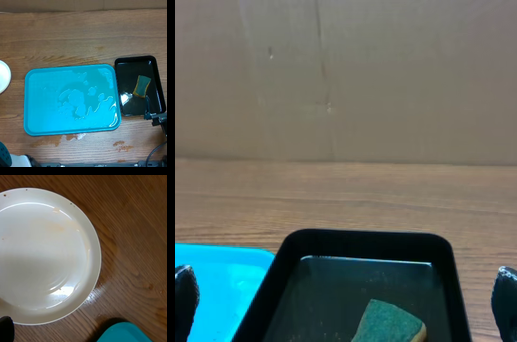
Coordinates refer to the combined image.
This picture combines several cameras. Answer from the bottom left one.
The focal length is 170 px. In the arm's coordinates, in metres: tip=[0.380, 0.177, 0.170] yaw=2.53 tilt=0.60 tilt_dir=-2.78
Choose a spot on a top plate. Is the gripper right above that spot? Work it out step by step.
Top plate: at (28, 254)
Going straight down, the gripper lands at: (53, 292)
Error right in the image ≈ -0.037 m
Error up in the image ≈ 0.057 m
Image right, in the arm's axes = (cos(yaw), sin(yaw)) = (cos(2.53), sin(2.53)) = (-0.819, 0.574)
Image up, in the arm's axes = (-sin(yaw), cos(yaw)) = (-0.574, -0.819)
Move = error right · image right + error up · image up = -0.037 · (-0.819, 0.574) + 0.057 · (-0.574, -0.819) = (-0.002, -0.068) m
Target = tip + move = (0.380, 0.177) + (-0.002, -0.068) = (0.378, 0.109) m
Length of the move = √((-0.002)² + (-0.068)²) = 0.068 m
Lined up (within 0.02 m)? 0.068 ≥ 0.02, so no
